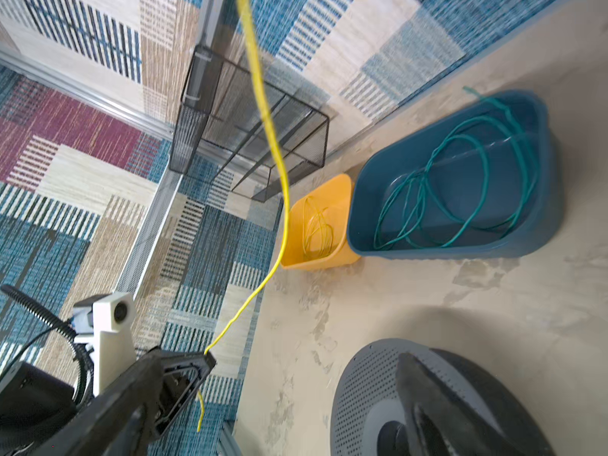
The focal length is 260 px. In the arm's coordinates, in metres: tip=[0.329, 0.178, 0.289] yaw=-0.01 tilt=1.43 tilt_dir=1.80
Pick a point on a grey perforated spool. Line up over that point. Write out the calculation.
Grey perforated spool: pixel (360, 387)
Where the gripper would land: (593, 444)
Gap right in the picture ≈ -0.154 m
Gap up in the picture ≈ 0.066 m
Picture right, in the arm's axes = (cos(yaw), sin(yaw)) = (cos(-0.01), sin(-0.01)) = (1.000, -0.010)
Picture up, in the arm's axes = (-sin(yaw), cos(yaw)) = (0.010, 1.000)
Move = gap right × picture right + gap up × picture up = -0.154 × (1.000, -0.010) + 0.066 × (0.010, 1.000) = (-0.153, 0.068) m
Target = tip + move = (0.329, 0.178) + (-0.153, 0.068) = (0.176, 0.246) m
Distance to move = √((-0.153)² + 0.068²) = 0.167 m
Lined up already (within 0.02 m)? 0.167 ≥ 0.02, so no
